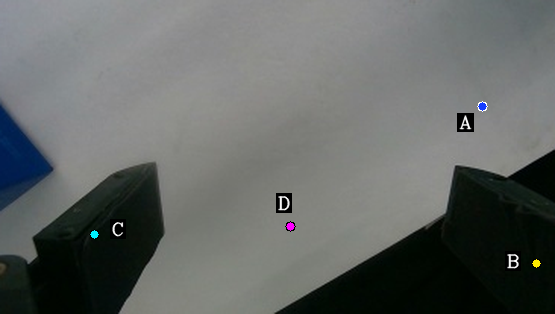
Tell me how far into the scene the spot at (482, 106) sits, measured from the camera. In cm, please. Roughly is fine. 19 centimetres.
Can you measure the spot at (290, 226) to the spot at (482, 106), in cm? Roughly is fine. 13 centimetres.
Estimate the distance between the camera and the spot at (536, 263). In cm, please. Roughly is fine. 6 centimetres.
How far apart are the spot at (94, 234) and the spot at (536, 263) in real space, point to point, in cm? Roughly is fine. 8 centimetres.
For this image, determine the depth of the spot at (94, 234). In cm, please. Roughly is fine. 6 centimetres.
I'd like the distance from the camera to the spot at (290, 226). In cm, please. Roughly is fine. 19 centimetres.
